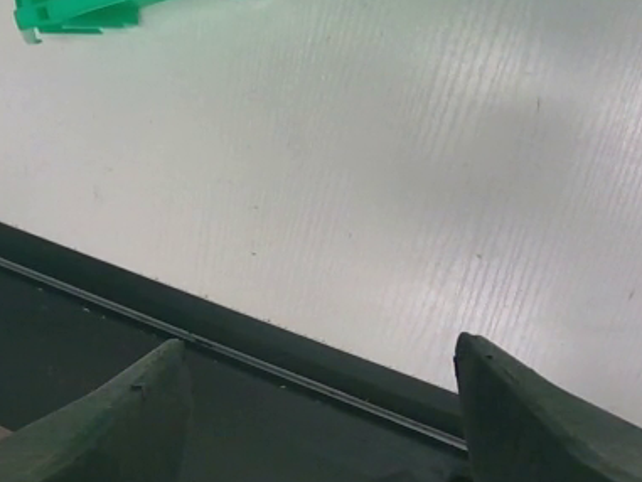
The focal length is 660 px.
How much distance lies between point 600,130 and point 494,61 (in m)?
0.062

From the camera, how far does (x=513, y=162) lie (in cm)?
33.8

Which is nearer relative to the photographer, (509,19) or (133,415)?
(133,415)

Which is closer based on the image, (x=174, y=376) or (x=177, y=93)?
(x=174, y=376)

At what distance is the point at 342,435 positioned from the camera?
1.333ft

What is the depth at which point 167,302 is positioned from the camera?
43.5 centimetres

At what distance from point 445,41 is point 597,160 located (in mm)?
97

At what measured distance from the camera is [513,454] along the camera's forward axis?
0.341 ft

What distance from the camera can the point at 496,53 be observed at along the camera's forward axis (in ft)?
1.080

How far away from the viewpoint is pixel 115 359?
453 mm

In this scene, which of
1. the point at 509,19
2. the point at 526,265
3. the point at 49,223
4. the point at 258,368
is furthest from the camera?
the point at 49,223

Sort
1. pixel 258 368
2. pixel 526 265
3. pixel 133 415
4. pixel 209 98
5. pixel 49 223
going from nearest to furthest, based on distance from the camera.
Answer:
pixel 133 415, pixel 526 265, pixel 209 98, pixel 258 368, pixel 49 223

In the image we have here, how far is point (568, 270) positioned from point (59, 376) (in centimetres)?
35.6

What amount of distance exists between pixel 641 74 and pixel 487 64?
72 millimetres

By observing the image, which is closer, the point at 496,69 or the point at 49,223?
the point at 496,69

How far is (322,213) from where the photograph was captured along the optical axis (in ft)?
1.249

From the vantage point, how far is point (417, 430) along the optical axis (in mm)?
394

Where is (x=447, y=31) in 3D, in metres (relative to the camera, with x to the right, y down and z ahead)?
(0.064, -0.106, 0.335)

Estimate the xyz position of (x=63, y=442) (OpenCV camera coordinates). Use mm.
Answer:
(-34, 27, 87)

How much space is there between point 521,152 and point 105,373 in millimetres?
314

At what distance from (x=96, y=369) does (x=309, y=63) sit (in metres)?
0.261

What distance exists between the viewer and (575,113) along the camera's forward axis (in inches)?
12.71

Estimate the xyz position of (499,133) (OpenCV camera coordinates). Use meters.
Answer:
(0.091, -0.054, 0.337)
